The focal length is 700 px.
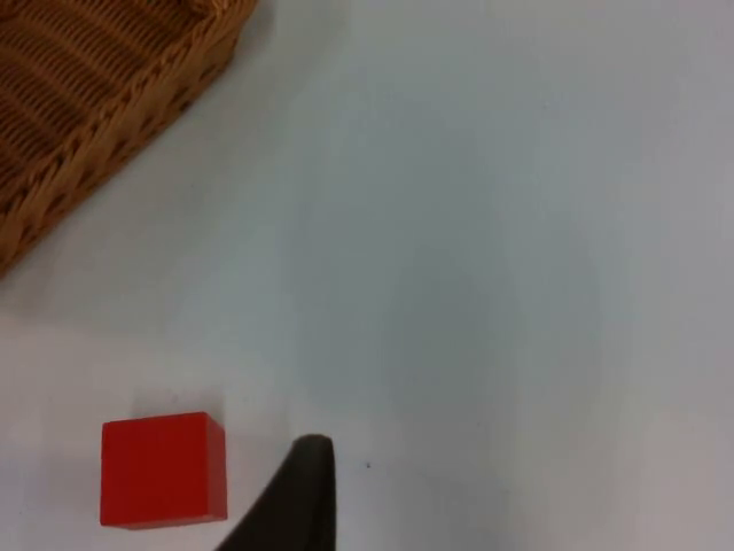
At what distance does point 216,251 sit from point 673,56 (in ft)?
1.085

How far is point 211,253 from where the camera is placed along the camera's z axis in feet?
1.382

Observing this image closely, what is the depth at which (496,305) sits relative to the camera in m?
0.407

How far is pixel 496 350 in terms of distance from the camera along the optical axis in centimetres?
39.7

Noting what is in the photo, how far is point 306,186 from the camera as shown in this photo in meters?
0.439

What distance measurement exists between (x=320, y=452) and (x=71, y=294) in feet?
1.141

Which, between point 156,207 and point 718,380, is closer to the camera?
point 718,380

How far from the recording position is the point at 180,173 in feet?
1.452

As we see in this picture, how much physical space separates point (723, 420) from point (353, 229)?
0.762 feet

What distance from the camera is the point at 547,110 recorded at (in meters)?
0.459

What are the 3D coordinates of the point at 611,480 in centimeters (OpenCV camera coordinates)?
(12.9, 9.7, 37.0)

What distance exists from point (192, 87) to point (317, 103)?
0.080 m

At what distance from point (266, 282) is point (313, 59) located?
0.167 metres

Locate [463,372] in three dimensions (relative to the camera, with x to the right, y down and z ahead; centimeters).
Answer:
(5.5, 4.3, 39.2)

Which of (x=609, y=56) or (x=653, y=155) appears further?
(x=609, y=56)

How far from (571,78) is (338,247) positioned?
0.197 meters

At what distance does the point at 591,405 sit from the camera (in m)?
0.385

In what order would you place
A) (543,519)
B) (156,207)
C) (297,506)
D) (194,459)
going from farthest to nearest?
(156,207), (543,519), (194,459), (297,506)

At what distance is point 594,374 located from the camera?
39.1cm

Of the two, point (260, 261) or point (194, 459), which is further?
point (260, 261)

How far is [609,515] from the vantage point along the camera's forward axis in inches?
14.29

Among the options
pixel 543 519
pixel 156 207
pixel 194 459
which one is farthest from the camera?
pixel 156 207

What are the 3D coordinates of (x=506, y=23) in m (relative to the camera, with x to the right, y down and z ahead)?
(0.097, -0.188, 0.486)
